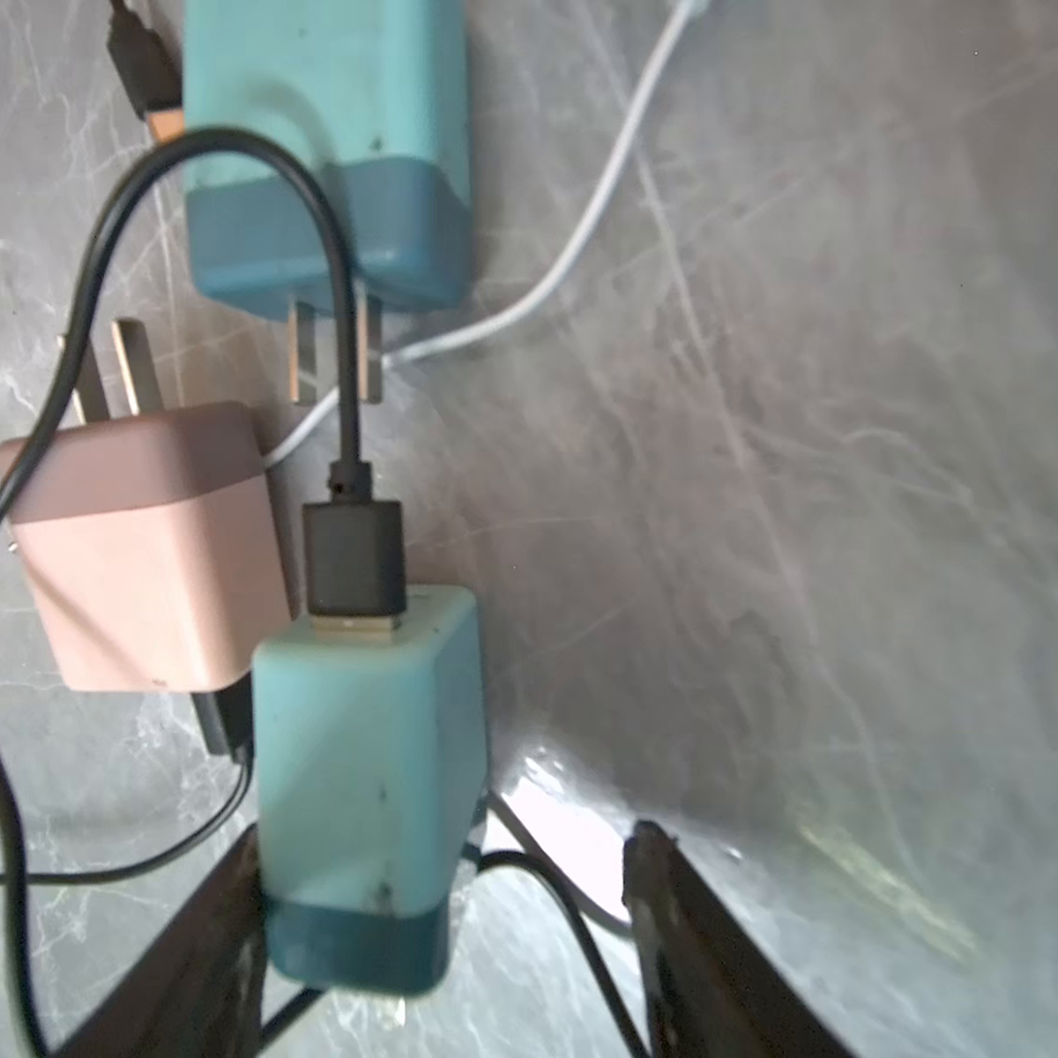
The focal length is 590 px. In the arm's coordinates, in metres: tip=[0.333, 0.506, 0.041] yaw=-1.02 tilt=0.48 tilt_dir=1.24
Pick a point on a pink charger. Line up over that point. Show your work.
Pink charger: at (145, 558)
Spot straight below the gripper: (455, 855)
Offset right in the image: about -0.050 m
Offset up in the image: about 0.044 m
Image right, in the arm's axes = (cos(yaw), sin(yaw)) = (cos(-1.02), sin(-1.02)) = (0.523, -0.852)
Image up, in the arm's axes = (-sin(yaw), cos(yaw)) = (0.852, 0.523)
Move = offset right * image right + offset up * image up = -0.050 * (0.523, -0.852) + 0.044 * (0.852, 0.523) = (0.011, 0.066) m
New position = tip + move = (0.333, 0.506) + (0.011, 0.066) = (0.344, 0.572) m
Distance to move = sqrt(0.011^2 + 0.066^2) = 0.067 m
Lined up already (within 0.02 m)? 0.067 >= 0.02, so no
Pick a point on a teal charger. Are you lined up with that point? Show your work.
Teal charger: at (366, 779)
Spot straight below the gripper: (455, 855)
Offset right in the image: about -0.006 m
Offset up in the image: about 0.021 m
Image right, in the arm's axes = (cos(yaw), sin(yaw)) = (cos(-1.02), sin(-1.02)) = (0.523, -0.852)
Image up, in the arm's axes = (-sin(yaw), cos(yaw)) = (0.852, 0.523)
Move = offset right * image right + offset up * image up = -0.006 * (0.523, -0.852) + 0.021 * (0.852, 0.523) = (0.015, 0.016) m
New position = tip + move = (0.333, 0.506) + (0.015, 0.016) = (0.348, 0.522) m
Distance to move = sqrt(0.015^2 + 0.016^2) = 0.022 m
Lined up (within 0.02 m)? 0.022 >= 0.02, so no
